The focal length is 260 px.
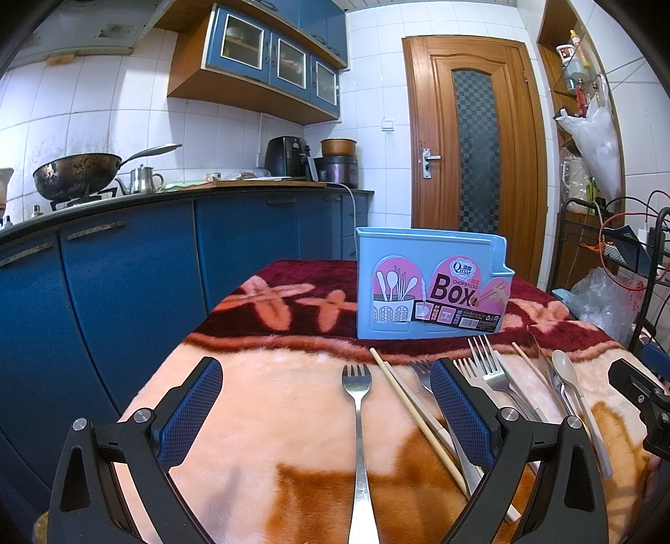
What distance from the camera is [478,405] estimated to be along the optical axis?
0.069 metres

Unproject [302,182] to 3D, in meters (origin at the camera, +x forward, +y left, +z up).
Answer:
(0.965, 0.122, 0.347)

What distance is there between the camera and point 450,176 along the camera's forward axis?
1.320 metres

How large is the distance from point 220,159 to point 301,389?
1331 mm

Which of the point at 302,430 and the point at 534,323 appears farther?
the point at 534,323

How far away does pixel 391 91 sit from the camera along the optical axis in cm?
138.1

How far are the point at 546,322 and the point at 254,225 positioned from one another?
0.822 m

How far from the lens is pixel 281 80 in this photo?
1.038 m

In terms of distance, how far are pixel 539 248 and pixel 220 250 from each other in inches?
64.11

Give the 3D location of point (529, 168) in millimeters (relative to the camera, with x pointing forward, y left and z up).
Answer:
(1114, -1129, 620)

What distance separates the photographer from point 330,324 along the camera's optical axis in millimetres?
305

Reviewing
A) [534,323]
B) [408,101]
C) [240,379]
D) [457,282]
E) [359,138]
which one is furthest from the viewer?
[359,138]

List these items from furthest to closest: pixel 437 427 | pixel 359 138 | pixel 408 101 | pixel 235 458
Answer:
1. pixel 359 138
2. pixel 408 101
3. pixel 437 427
4. pixel 235 458

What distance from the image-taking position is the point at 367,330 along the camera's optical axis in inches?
10.97

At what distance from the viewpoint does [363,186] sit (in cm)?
167.2

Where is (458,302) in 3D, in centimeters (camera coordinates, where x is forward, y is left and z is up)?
(25.8, -13.4, -3.2)

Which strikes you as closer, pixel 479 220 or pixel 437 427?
pixel 437 427

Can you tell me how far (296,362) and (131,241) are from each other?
52.2 centimetres

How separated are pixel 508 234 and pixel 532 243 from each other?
17.1 cm

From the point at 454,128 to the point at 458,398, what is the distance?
1589 millimetres

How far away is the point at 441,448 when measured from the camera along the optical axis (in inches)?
5.02

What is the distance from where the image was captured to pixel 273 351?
0.245 meters
